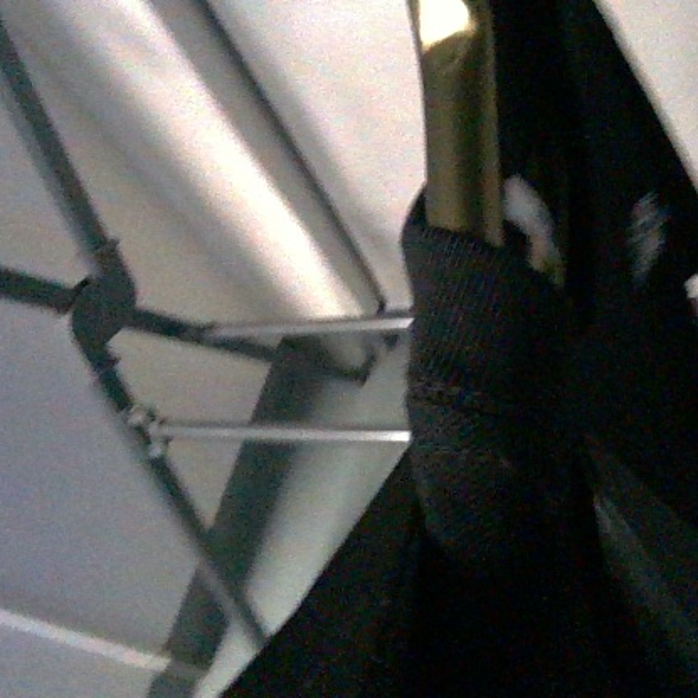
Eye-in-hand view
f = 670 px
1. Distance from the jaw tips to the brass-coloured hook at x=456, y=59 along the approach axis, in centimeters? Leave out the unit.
1.1
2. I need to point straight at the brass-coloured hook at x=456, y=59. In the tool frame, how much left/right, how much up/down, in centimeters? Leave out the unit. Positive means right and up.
(-0.5, 5.4)
